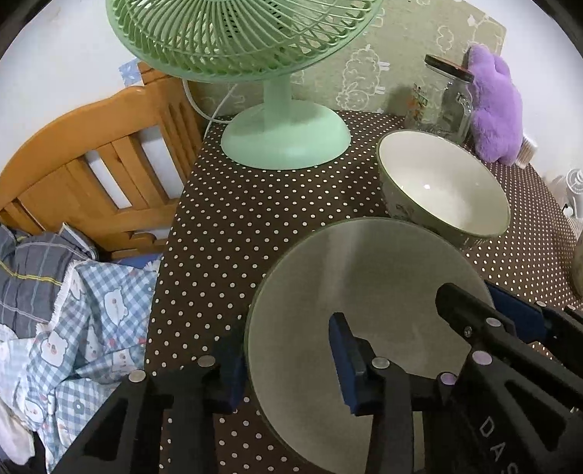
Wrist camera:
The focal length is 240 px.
> For this photo, is the green desk fan near (x=281, y=142) or the deeper green-rimmed bowl near (x=443, y=183) closer to the camera?
deeper green-rimmed bowl
> does the wide pale green bowl near (x=366, y=287) exceed 5 cm in distance from the camera
yes
> Does the point at (x=105, y=229) appear closer to the camera than the point at (x=220, y=251) in this picture?
no
> how far away is the point at (x=459, y=155) from the camera in this shot
I need it in cm. A rough figure will do. Digits only.
17
